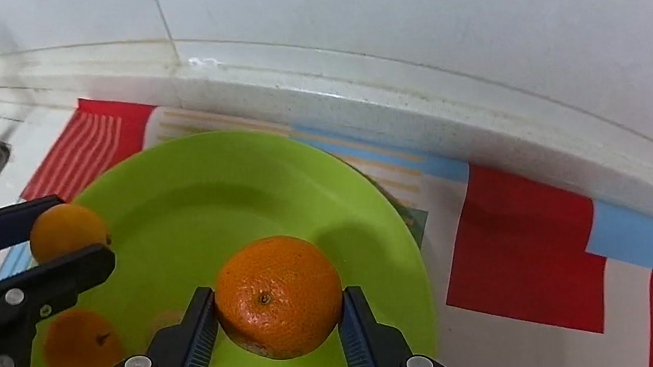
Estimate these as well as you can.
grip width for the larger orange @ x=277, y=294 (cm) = 4
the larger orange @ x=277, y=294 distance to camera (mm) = 96
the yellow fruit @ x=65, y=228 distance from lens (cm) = 13
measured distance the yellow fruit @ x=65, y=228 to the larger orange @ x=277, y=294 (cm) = 10
